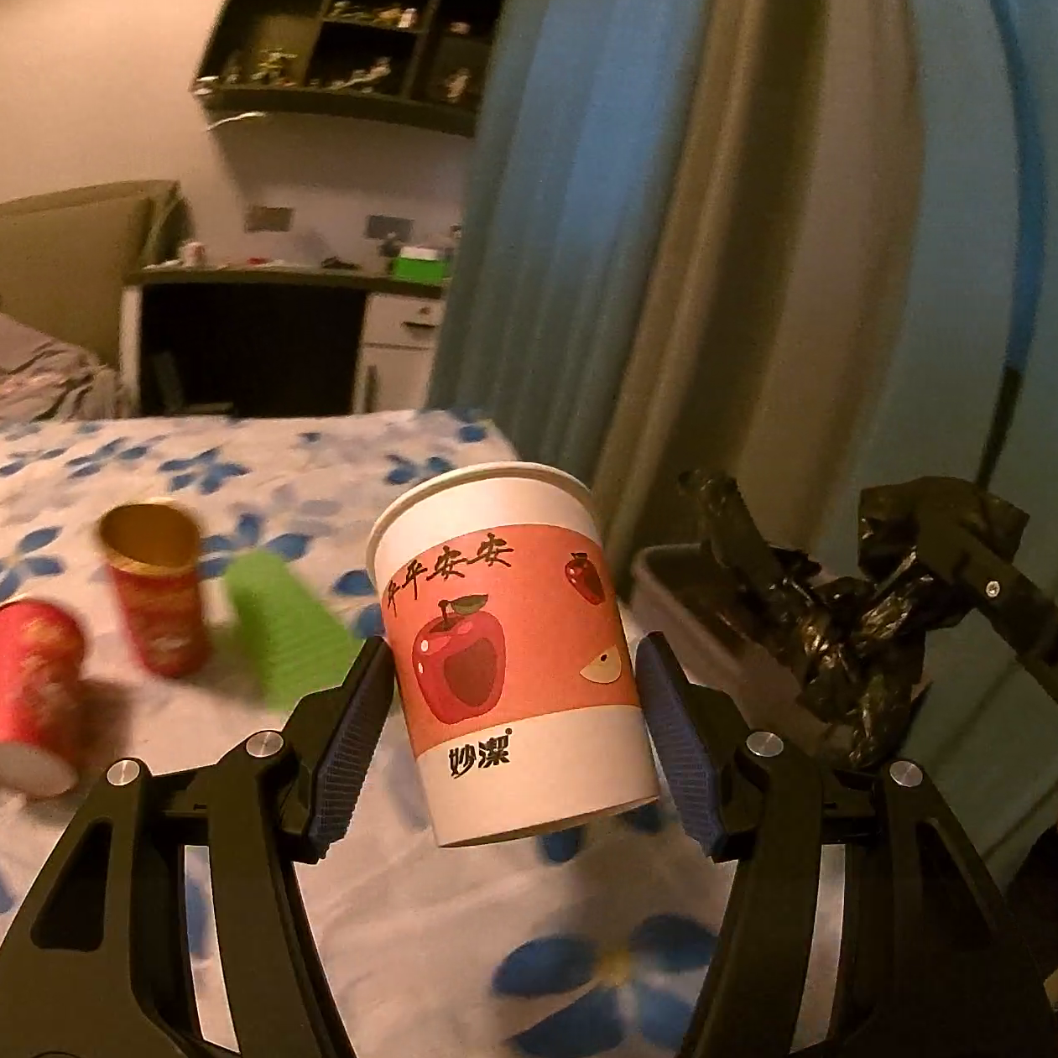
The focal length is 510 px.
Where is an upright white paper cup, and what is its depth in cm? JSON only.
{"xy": [513, 657], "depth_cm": 9.9}
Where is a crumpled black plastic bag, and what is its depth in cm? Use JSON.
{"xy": [841, 641], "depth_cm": 16.7}
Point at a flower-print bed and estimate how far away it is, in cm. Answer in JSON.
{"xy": [101, 488], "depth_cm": 37.0}
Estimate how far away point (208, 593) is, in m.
0.302
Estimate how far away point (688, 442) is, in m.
0.540
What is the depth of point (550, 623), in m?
0.104
